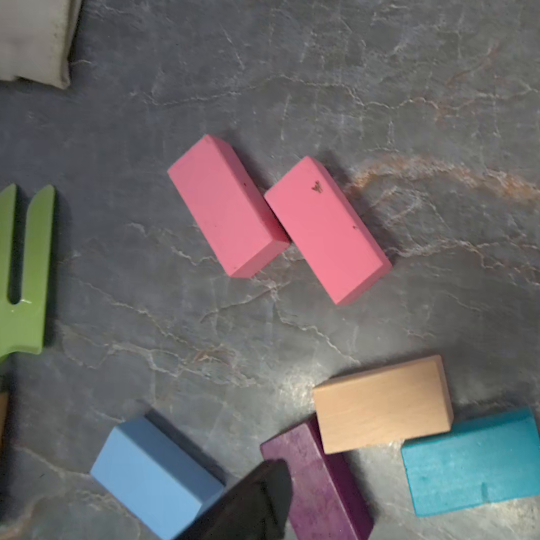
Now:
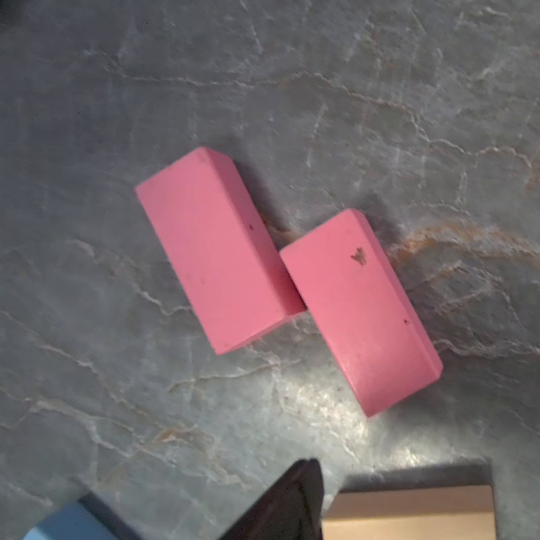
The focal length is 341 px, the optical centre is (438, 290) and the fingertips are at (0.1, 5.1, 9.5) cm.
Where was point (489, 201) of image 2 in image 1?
[411, 138]
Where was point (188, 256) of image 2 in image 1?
[204, 210]
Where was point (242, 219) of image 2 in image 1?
[238, 179]
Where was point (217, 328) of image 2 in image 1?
[226, 256]
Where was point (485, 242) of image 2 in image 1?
[412, 169]
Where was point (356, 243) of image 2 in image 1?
[314, 178]
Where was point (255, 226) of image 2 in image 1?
[248, 183]
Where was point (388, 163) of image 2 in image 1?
[337, 126]
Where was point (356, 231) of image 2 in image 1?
[313, 170]
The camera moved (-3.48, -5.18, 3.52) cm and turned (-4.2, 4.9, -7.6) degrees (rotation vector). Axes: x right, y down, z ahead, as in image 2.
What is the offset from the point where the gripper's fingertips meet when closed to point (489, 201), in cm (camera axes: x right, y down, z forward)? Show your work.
Same point in image 1: (411, 138)
Lens distortion: small, but non-square pixels can throw off triangulation
Depth by eye ≈ 12.1 cm
Right of the camera ≈ 1.8 cm
Down from the camera ≈ -3.0 cm
From the fingertips = (right, down, depth) − fingertips = (1.8, -3.0, 12.1) − (0.1, 5.1, 9.5) = (1.7, -8.1, 2.6) cm
Between the fingers? no
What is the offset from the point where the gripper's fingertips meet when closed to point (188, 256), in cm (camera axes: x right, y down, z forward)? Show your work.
Same point in image 1: (204, 210)
Lens distortion: small
Without the rotation = (204, 210) rotated by (4.2, -4.9, 7.6) degrees = (168, 142)
Parallax in y = 142 − 256 = -114 px
Pixels from centre = 142 − 290 = -148 px
Depth = (focal length × move down − pixels from centre × move ahead) / parallax = (341 × (-5.18) − (-148) × 3.52) / (-114) = (-1766.38 − (-520.96)) / (-114) = -1245.42 / (-114) = 10.9 cm
Right of the camera = (x − centre x) × depth / focal length = (188 − 438) × 10.9 / 341 = -8.0 cm
Down from the camera = (y − centre y) × depth / focal length = (256 − 290) × 10.9 / 341 = -1.1 cm
From the fingertips = (right, down, depth) − fingertips = (-8.0, -1.1, 10.9) − (0.1, 5.1, 9.5) = (-8.1, -6.2, 1.4) cm
Between the fingers? no
